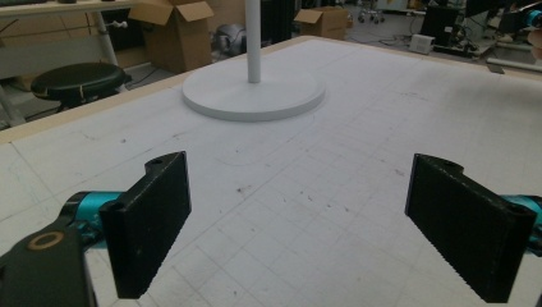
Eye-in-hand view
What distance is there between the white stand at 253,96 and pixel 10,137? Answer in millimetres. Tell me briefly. Around 281 mm, point to point.
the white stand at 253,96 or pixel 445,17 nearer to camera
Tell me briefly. Looks like the white stand at 253,96.
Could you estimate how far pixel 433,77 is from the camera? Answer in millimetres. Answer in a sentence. It's roughly 460 mm from the lens.
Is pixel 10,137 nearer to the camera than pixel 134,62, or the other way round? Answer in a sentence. Pixel 10,137 is closer.
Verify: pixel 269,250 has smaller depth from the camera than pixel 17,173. Yes
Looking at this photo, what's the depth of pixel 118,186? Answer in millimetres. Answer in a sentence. It's about 243 mm away.
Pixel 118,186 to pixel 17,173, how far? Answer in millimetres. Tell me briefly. Close to 104 mm.
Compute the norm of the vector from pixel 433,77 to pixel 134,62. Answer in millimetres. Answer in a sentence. That's roughly 2520 mm.
